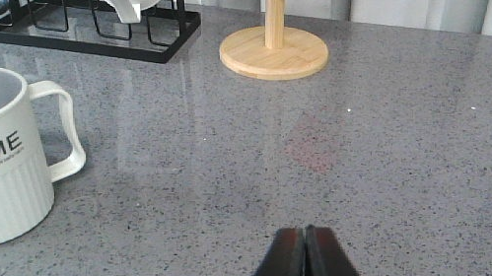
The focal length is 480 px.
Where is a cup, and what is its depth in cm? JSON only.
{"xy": [22, 176], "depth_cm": 32.5}
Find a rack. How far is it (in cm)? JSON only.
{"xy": [59, 20], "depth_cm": 62.9}
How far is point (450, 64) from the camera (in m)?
0.596
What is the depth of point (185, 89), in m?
0.516
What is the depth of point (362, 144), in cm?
45.1
